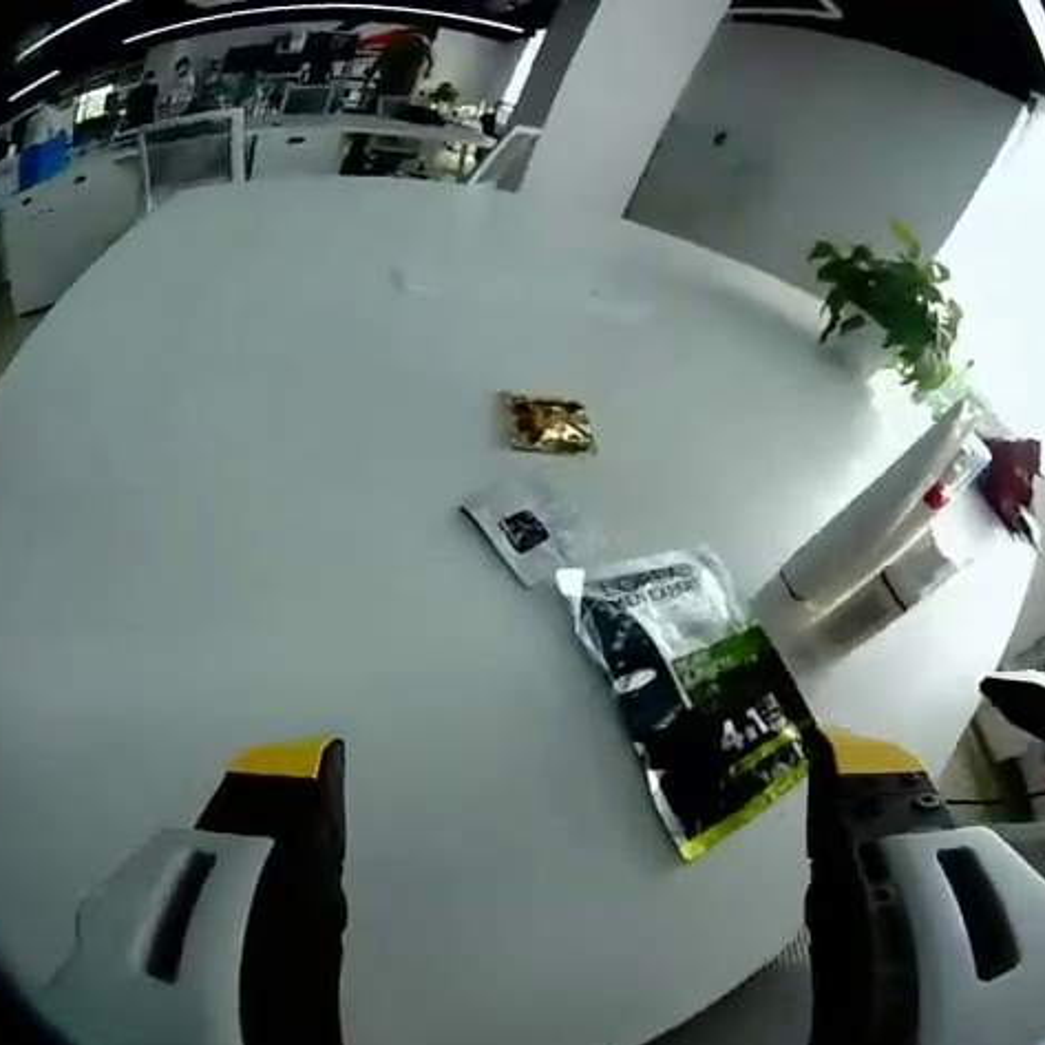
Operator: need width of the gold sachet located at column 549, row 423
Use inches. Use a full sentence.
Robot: The real width of the gold sachet located at column 549, row 423 is roughly 2.5 in.
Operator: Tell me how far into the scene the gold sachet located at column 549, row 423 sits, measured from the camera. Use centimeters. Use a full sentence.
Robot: Measured from the camera, the gold sachet located at column 549, row 423 is 33.1 cm away.
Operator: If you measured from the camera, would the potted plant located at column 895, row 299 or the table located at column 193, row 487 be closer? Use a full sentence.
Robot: For the potted plant located at column 895, row 299 versus the table located at column 193, row 487, closer to the camera is the table.
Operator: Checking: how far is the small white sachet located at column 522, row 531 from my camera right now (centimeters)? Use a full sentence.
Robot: The camera is separated from the small white sachet located at column 522, row 531 by 26.2 cm.
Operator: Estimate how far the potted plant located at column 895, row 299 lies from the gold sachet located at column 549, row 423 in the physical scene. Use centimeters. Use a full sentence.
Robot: The 3D distance between the gold sachet located at column 549, row 423 and the potted plant located at column 895, row 299 comes to 80.7 cm.
